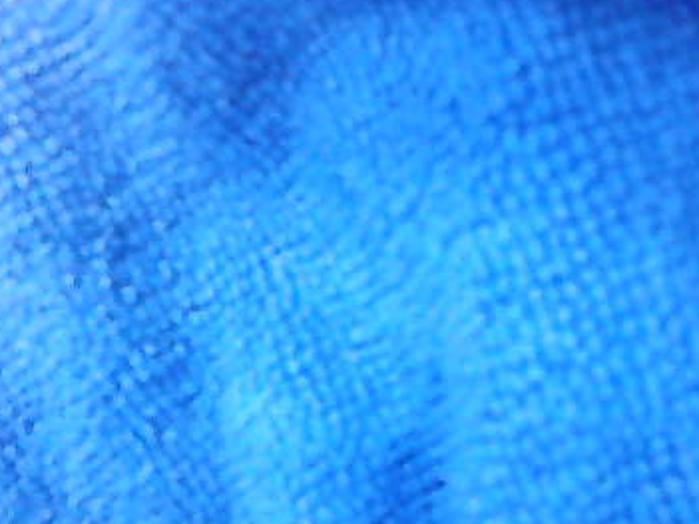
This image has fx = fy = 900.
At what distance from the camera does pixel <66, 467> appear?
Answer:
around 0.106 meters
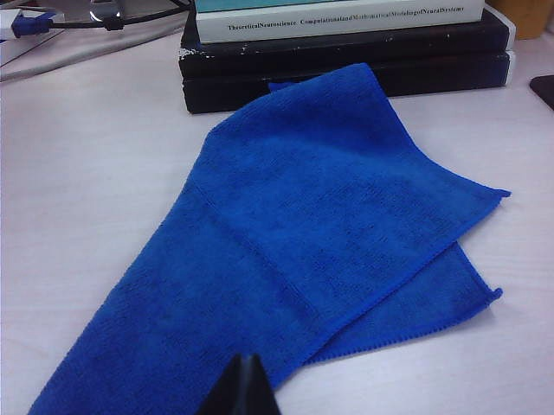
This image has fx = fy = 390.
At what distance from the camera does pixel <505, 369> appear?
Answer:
around 0.185 meters
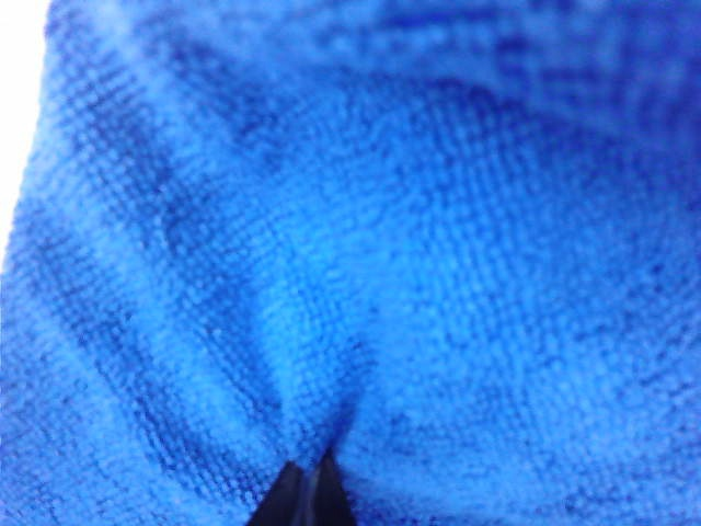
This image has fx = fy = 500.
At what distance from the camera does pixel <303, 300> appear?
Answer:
around 0.092 meters
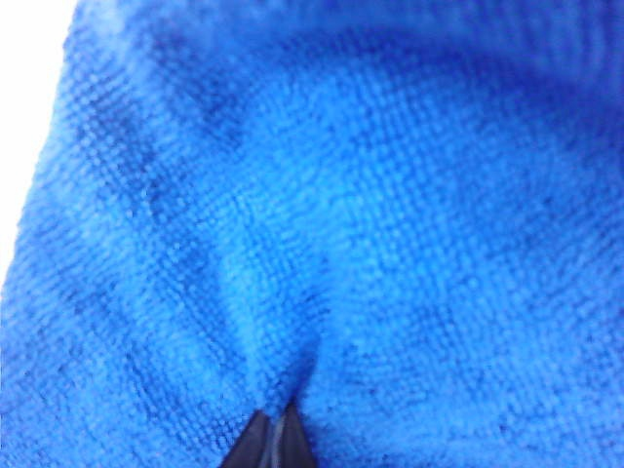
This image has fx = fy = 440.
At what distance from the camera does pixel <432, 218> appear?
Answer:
around 0.085 meters
